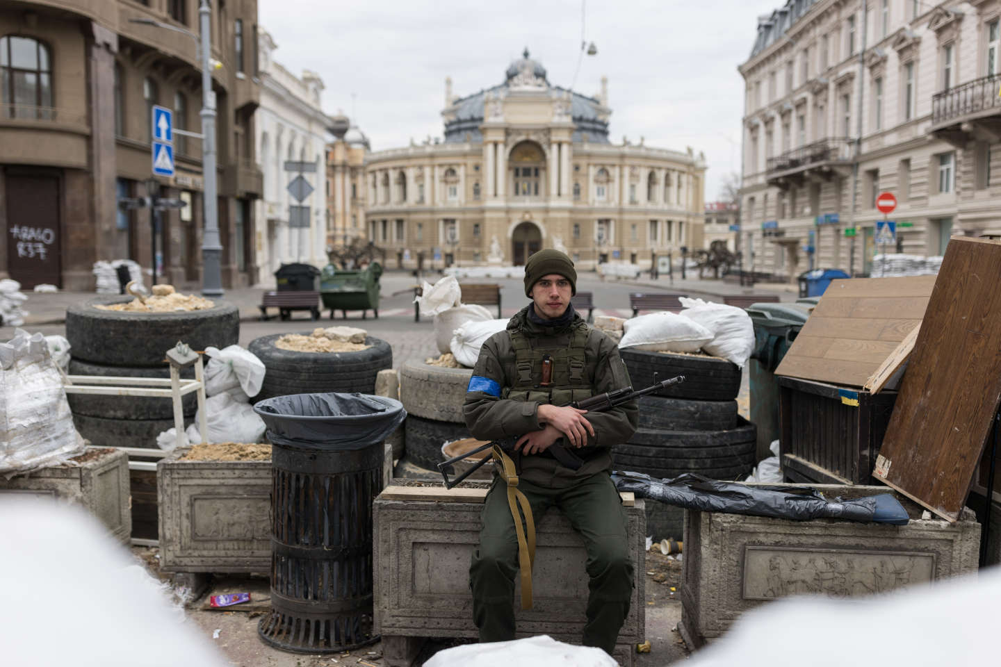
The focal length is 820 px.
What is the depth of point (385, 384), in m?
6.441
